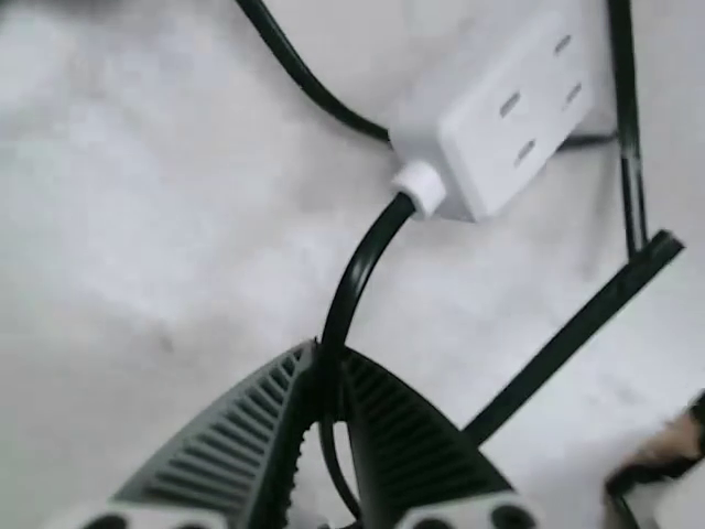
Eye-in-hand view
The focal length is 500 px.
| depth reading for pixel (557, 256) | 15.7 centimeters |
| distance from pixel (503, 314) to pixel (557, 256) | 2.5 centimeters |
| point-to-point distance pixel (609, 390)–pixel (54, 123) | 20.6 centimeters |
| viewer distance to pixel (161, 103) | 11.6 centimeters |
